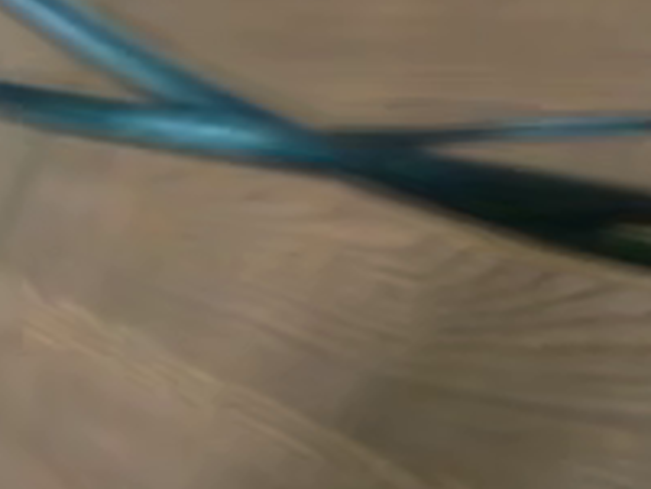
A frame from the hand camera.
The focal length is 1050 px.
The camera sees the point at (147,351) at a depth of 74 centimetres.
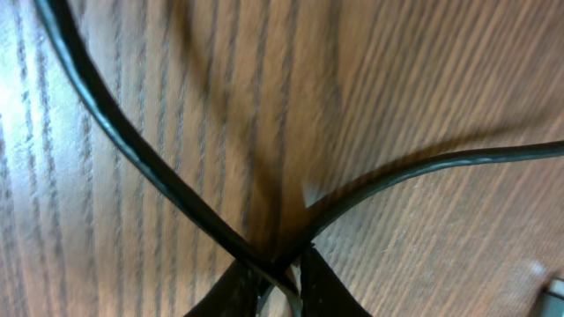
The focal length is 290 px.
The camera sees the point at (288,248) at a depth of 9 centimetres.
